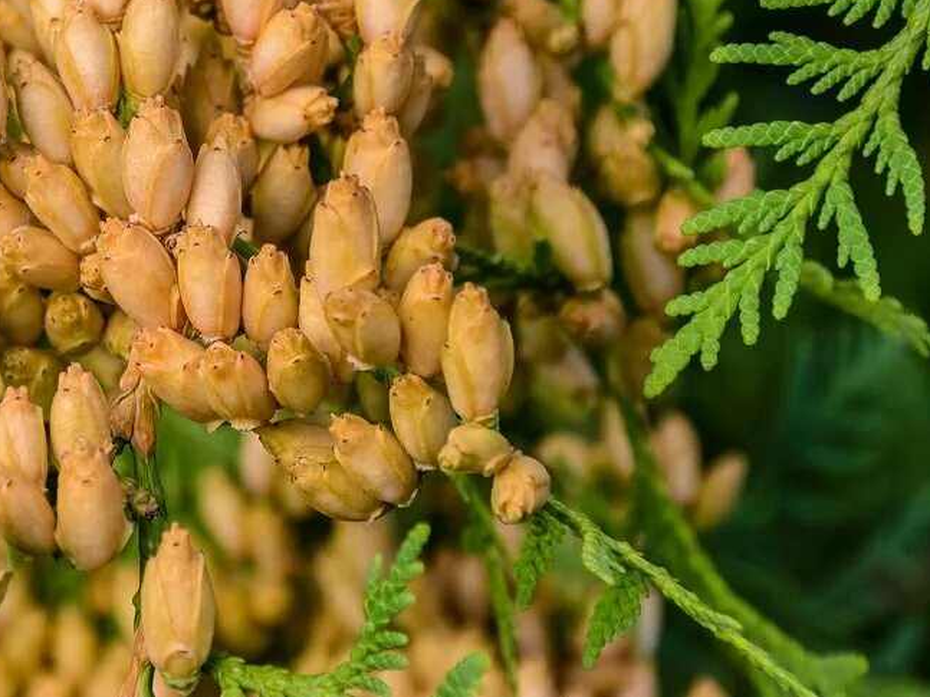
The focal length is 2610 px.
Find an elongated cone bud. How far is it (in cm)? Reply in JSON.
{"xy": [178, 608], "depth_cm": 18.1}
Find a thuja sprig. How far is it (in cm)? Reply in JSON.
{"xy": [830, 142], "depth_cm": 19.6}
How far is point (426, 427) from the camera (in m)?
0.184
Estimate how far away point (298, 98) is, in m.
0.193
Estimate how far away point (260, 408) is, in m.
0.184
